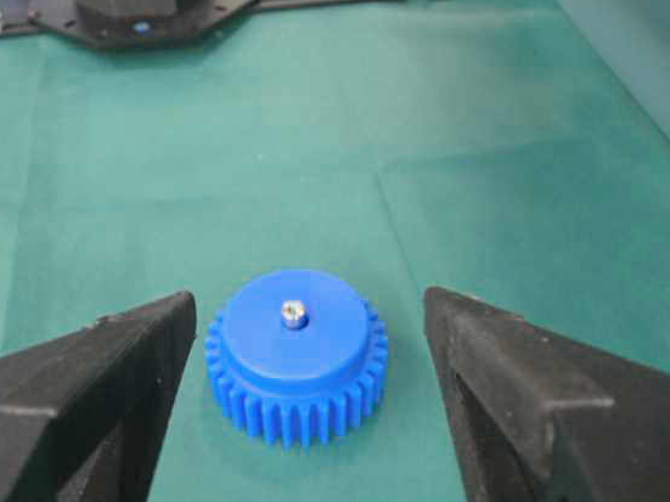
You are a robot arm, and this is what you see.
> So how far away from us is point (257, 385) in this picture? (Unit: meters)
0.364 meters.
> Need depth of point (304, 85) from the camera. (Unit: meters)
0.622 meters.
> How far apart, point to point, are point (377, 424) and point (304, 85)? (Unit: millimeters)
319 millimeters.
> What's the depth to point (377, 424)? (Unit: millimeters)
391 millimeters.
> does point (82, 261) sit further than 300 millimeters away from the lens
Yes.
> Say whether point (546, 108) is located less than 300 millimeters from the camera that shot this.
No.
